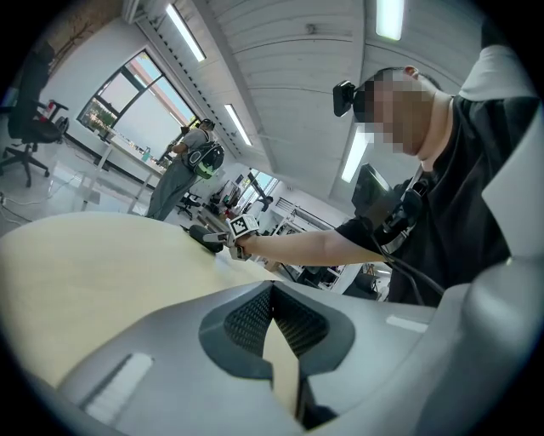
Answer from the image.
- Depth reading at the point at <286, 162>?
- 346 centimetres
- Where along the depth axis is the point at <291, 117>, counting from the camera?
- 197 centimetres
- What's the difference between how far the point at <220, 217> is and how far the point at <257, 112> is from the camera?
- 278 centimetres
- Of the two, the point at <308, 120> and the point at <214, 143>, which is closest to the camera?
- the point at <214, 143>
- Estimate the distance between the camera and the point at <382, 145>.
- 138 centimetres
